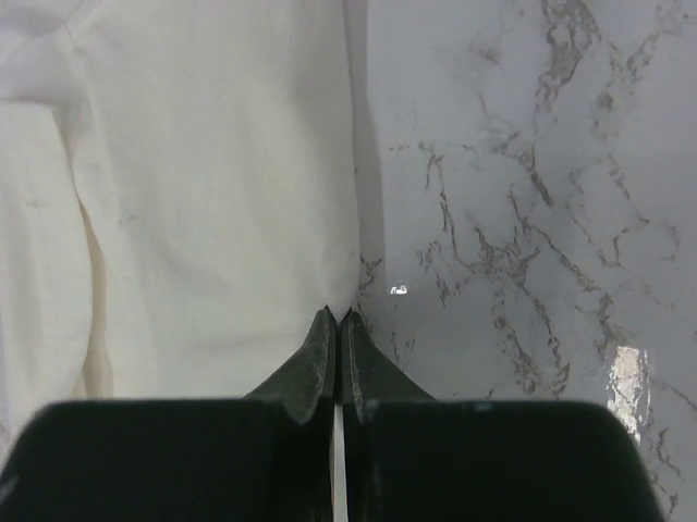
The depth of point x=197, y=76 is 16 cm.
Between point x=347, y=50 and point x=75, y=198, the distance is 14 cm.
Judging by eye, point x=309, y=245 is 15 cm from the camera.
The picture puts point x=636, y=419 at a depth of 12 cm.
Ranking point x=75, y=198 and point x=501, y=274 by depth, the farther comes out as point x=75, y=198.
